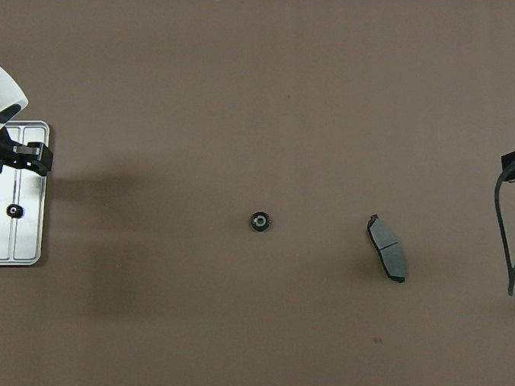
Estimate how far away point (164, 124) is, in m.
0.893
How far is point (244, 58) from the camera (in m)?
0.918
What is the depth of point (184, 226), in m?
0.873
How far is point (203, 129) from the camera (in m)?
0.893
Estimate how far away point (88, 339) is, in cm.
84.6
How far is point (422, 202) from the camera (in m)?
0.883
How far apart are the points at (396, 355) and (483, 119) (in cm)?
42.6
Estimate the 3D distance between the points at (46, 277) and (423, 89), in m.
0.707
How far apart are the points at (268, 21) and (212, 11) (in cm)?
10.0
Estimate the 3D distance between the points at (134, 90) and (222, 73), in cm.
15.3
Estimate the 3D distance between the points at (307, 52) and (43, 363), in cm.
67.5
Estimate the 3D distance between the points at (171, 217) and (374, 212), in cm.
34.3
